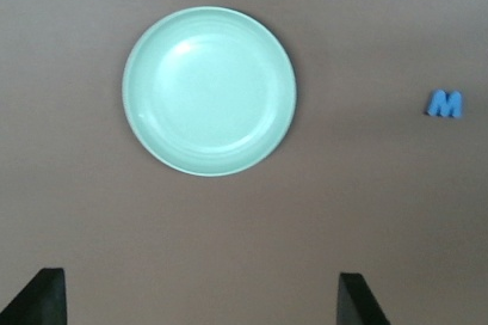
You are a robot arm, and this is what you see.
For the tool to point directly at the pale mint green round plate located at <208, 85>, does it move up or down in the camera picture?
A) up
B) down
A)
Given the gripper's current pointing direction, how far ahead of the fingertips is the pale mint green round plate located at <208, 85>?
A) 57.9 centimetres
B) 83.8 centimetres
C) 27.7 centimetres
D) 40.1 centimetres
D)
